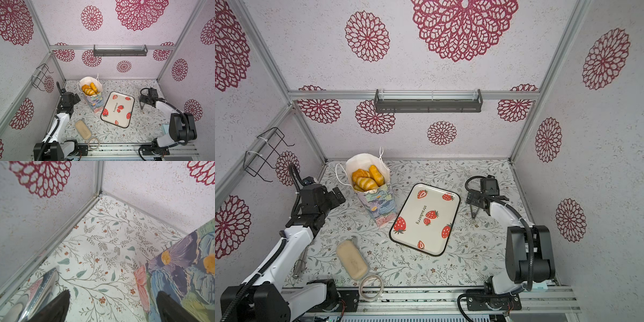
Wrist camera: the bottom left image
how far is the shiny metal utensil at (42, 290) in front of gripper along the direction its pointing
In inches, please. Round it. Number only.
3

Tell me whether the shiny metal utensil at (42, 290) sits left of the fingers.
Yes

